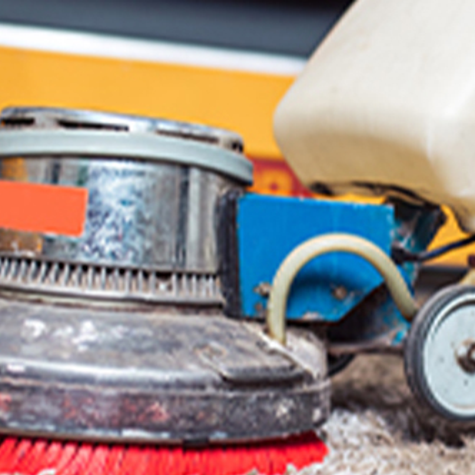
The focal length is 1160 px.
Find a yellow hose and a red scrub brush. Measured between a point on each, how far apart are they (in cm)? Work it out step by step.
Yellow hose: pixel (329, 248), depth ≈ 110.0 cm
Red scrub brush: pixel (85, 454), depth ≈ 100.6 cm
Gap in the image plane ≈ 28.8 cm
Depth gap = 110.0 - 100.6 = 9.4 cm
Distance = sqrt(gap in the image plane^2 + depth gap^2) = sqrt(28.8^2 + 9.4^2) = 30.3 cm
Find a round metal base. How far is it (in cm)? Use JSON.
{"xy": [92, 369], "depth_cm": 99.2}
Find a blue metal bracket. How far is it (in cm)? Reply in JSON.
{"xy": [319, 275], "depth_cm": 117.3}
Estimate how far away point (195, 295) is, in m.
1.12
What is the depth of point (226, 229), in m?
1.15
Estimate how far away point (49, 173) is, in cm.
108.8
